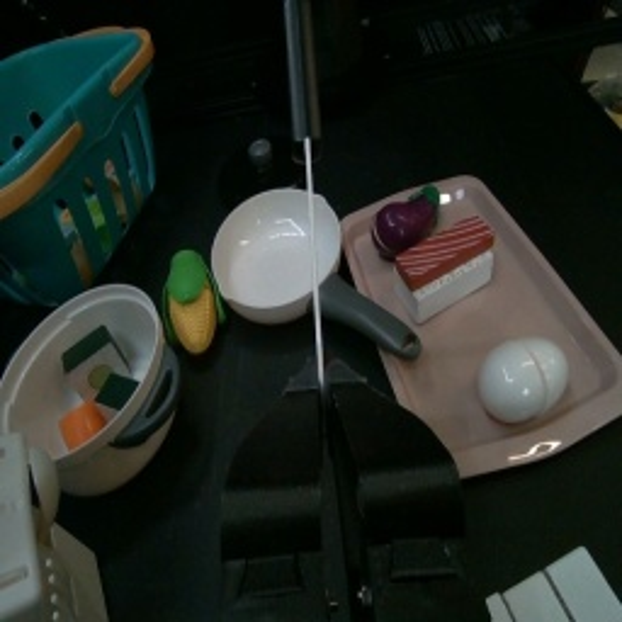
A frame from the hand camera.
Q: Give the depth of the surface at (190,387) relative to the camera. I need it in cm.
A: 30.8 centimeters
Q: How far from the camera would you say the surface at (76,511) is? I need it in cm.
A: 26.6 centimeters
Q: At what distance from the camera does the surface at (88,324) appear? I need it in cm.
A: 29.7 centimeters
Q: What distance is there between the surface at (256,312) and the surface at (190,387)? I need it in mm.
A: 70 millimeters
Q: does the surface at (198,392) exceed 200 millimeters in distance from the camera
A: yes
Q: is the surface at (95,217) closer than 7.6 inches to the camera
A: no
